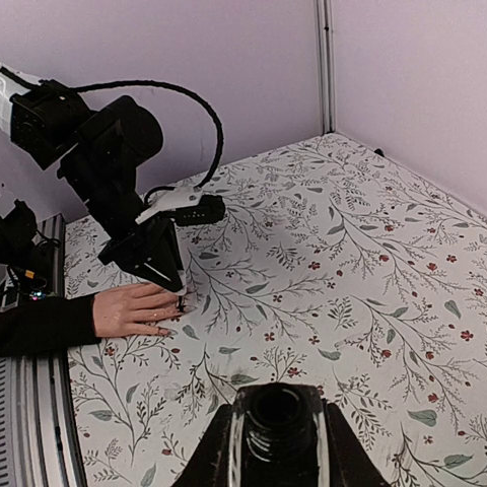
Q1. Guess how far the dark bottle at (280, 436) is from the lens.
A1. 0.066 metres

